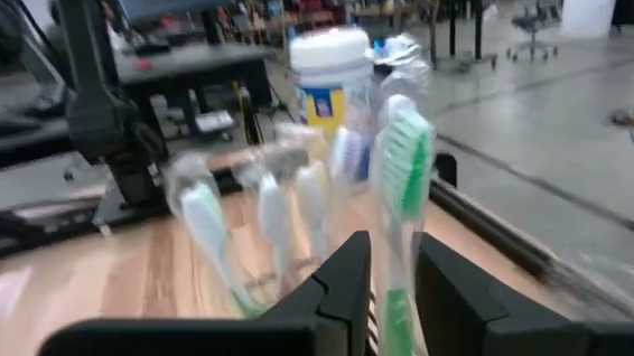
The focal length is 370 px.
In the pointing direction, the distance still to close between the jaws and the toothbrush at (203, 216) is 5 cm.
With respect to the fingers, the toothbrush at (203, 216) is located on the left.
